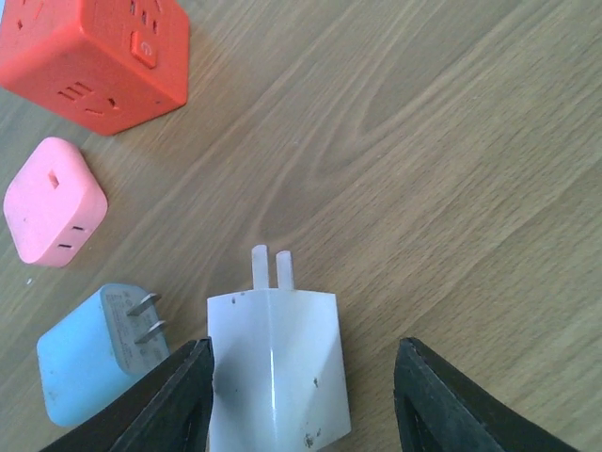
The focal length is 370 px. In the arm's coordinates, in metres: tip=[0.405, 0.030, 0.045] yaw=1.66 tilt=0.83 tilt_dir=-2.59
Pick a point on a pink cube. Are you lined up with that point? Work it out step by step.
Pink cube: pixel (55, 201)
Spot straight below the gripper: (302, 362)
Offset right in the picture ≈ -0.151 m
Offset up in the picture ≈ 0.076 m
Picture right, in the arm's axes = (cos(yaw), sin(yaw)) = (cos(1.66), sin(1.66)) = (-0.089, 0.996)
Picture up, in the arm's axes = (-sin(yaw), cos(yaw)) = (-0.996, -0.089)
Move = offset right × picture right + offset up × picture up = -0.151 × (-0.089, 0.996) + 0.076 × (-0.996, -0.089) = (-0.062, -0.157) m
Goal = tip + move = (0.405, 0.030) + (-0.062, -0.157) = (0.343, -0.127) m
Length of the move = √((-0.062)² + (-0.157)²) = 0.169 m
Lined up (within 0.02 m)? 0.169 ≥ 0.02, so no
